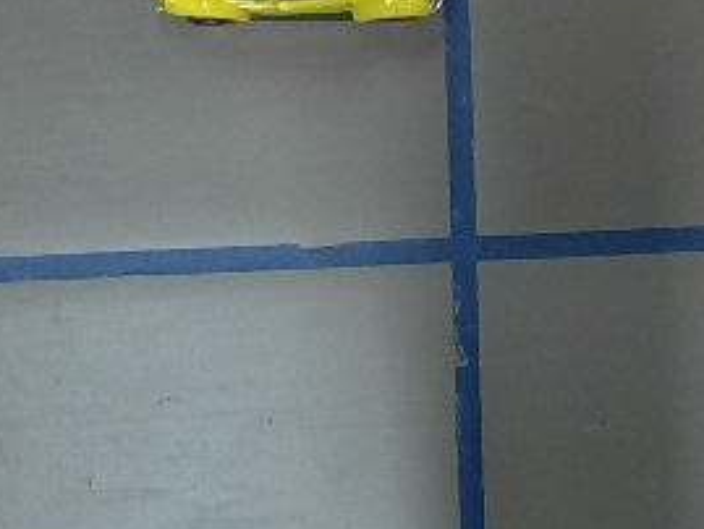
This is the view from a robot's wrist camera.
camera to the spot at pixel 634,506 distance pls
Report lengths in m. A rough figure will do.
About 0.48 m

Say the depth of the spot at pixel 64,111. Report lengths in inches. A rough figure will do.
About 18 in

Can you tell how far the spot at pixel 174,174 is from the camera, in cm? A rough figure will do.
About 47 cm

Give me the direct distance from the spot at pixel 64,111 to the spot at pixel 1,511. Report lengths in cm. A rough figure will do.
About 16 cm

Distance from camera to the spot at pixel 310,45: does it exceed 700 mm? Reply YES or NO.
NO

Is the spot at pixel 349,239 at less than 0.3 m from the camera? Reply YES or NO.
NO

